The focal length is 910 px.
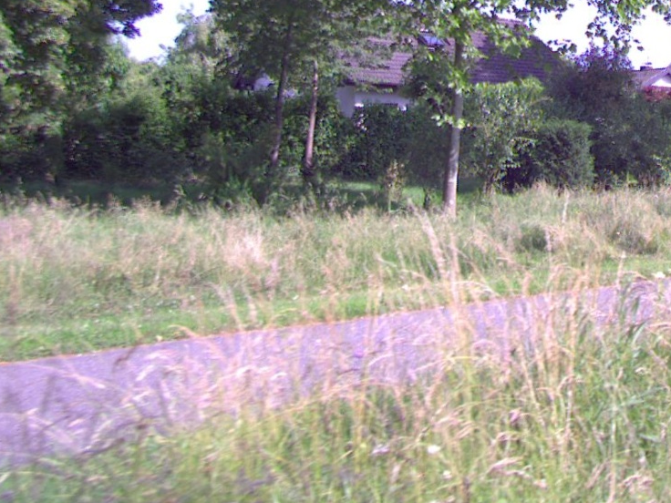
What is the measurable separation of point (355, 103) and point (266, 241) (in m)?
18.5

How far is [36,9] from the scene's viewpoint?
53.0 feet

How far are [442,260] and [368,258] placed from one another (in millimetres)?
818

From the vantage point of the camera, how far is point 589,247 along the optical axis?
1113 cm

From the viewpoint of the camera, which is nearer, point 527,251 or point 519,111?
point 527,251

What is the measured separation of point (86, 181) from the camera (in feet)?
81.7

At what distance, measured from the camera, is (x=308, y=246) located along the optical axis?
986 centimetres

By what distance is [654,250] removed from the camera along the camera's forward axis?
37.9 feet

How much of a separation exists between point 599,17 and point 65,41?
30.5 feet

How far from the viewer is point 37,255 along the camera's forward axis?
10518mm

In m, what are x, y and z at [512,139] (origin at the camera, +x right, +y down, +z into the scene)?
(4.15, -2.49, 20.99)

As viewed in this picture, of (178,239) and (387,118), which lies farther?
(387,118)

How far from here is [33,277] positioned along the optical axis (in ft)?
29.1

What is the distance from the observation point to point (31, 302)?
28.0 feet

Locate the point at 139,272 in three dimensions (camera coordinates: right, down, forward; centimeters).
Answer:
(-170, 16, 883)

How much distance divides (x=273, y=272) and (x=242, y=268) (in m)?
0.34

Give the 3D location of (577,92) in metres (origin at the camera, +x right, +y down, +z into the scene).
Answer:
(6.77, -4.27, 24.65)

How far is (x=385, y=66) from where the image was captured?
1058 inches

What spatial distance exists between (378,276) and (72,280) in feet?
9.25

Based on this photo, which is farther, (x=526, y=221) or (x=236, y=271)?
(x=526, y=221)

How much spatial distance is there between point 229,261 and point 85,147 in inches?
668

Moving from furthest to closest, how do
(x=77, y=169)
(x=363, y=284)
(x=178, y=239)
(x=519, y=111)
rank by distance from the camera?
(x=77, y=169) → (x=519, y=111) → (x=178, y=239) → (x=363, y=284)

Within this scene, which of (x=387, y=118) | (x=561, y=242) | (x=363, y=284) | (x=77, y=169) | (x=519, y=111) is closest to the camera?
(x=363, y=284)
